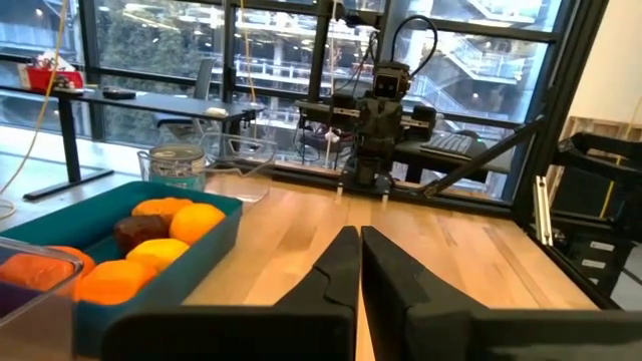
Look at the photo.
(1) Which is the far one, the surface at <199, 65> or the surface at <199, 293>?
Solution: The surface at <199, 65>
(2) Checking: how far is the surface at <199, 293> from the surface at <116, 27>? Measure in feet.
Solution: ~12.9 ft
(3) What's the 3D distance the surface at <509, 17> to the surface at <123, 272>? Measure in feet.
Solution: ~8.4 ft
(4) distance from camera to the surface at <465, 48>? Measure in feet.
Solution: ~7.8 ft
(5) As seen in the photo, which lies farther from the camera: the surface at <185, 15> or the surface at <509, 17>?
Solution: The surface at <185, 15>
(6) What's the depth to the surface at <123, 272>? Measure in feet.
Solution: ~1.0 ft
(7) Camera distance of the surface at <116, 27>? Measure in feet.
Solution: ~10.8 ft
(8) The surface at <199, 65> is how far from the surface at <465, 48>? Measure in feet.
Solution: ~8.2 ft
